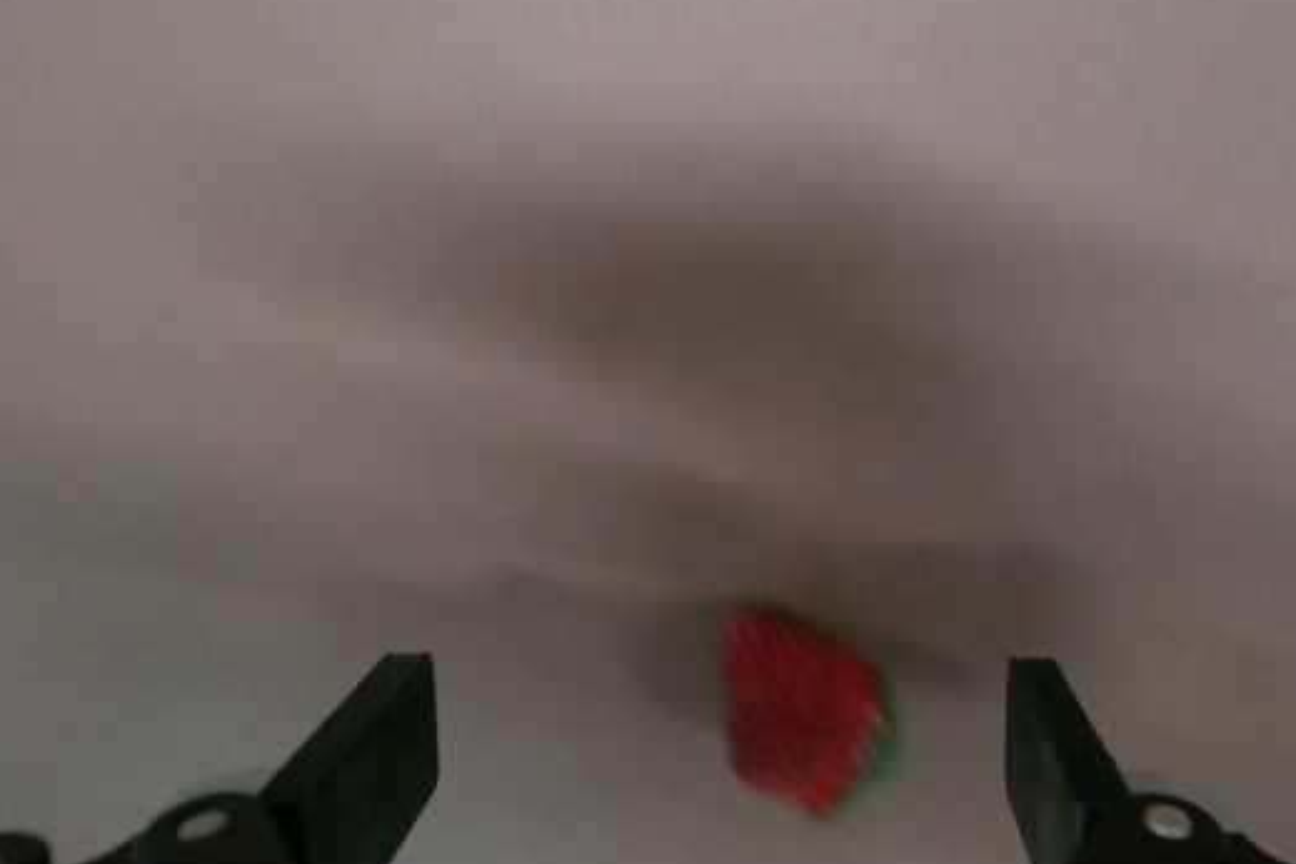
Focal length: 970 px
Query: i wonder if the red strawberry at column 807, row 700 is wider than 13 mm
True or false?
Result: True
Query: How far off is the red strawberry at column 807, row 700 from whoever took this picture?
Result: 176 mm
